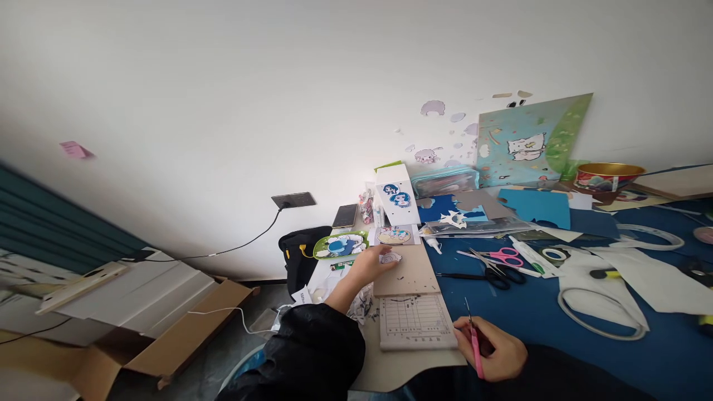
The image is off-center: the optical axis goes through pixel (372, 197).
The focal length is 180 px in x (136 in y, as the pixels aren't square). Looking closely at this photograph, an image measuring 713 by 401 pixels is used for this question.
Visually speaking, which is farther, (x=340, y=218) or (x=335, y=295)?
(x=340, y=218)

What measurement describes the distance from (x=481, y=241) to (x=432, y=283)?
0.684ft

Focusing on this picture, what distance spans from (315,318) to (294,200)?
65.2cm

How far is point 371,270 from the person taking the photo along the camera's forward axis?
0.319 metres

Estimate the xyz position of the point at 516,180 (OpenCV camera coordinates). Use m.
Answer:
(0.521, -0.082, 0.637)

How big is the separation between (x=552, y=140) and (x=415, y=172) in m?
0.422

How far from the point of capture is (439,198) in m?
0.553

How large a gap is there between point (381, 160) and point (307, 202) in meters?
0.430

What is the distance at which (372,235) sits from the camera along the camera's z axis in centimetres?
52.5

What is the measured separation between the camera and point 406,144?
23.25 inches

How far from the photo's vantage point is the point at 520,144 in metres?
0.561

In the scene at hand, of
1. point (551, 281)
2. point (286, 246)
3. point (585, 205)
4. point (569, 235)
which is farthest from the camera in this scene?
point (286, 246)

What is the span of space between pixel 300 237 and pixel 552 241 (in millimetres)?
852

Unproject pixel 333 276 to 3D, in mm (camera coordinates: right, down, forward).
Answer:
(-99, 266, 448)

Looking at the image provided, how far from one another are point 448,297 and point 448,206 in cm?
28.4

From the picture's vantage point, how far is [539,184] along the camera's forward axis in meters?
0.637

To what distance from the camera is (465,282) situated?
365 millimetres

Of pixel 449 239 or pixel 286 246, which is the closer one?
pixel 449 239

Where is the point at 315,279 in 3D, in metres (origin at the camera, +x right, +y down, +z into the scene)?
(-0.143, 0.278, 0.448)

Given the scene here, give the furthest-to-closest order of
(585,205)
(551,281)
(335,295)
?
(585,205), (551,281), (335,295)

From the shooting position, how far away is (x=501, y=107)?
50.9cm

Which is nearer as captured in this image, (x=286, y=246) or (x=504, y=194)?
(x=504, y=194)

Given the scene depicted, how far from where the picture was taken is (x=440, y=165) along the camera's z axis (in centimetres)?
63.5
